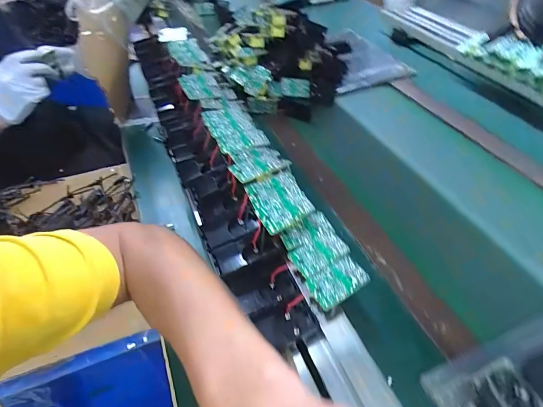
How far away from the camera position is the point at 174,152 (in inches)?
20.71

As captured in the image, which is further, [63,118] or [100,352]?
[63,118]

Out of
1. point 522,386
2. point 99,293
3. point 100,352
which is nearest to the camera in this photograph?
point 99,293

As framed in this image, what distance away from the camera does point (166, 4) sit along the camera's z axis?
105.0 centimetres

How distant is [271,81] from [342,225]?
0.378 m

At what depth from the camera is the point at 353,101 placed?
0.815 m

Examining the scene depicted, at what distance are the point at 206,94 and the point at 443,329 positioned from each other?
523 mm

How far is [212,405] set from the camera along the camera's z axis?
204mm

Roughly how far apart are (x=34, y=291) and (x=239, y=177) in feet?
0.809

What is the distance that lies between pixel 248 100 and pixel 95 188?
1.164 ft

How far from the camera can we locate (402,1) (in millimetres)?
1537

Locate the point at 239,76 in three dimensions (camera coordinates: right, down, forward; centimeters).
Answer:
(-7.0, -28.1, 77.3)

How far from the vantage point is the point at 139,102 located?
871 millimetres

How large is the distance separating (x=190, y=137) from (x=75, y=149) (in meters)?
0.513

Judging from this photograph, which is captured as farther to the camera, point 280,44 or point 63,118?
point 63,118

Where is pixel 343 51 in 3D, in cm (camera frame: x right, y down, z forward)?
(19.7, -41.5, 94.8)

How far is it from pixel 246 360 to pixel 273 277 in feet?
0.593

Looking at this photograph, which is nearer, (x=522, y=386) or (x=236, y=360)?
(x=236, y=360)

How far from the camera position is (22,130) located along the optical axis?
894mm

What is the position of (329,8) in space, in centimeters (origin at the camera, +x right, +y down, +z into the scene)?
(22.6, -76.1, 135.5)

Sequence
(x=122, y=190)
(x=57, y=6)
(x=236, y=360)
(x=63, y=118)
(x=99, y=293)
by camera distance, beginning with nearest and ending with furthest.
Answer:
(x=236, y=360)
(x=99, y=293)
(x=122, y=190)
(x=63, y=118)
(x=57, y=6)

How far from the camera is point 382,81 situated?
850mm

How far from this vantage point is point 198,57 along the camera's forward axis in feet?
2.500
